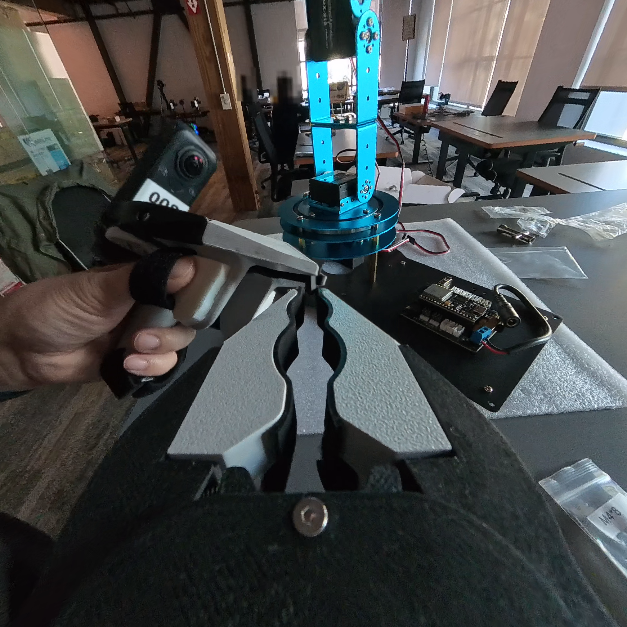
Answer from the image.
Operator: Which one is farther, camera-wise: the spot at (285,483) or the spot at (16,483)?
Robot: The spot at (16,483).
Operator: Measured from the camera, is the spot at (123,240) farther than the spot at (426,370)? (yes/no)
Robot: Yes.
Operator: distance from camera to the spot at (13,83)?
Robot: 229.0 cm.
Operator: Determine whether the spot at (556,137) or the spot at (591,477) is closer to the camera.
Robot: The spot at (591,477).
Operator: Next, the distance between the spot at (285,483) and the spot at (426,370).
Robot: 12.8 cm.
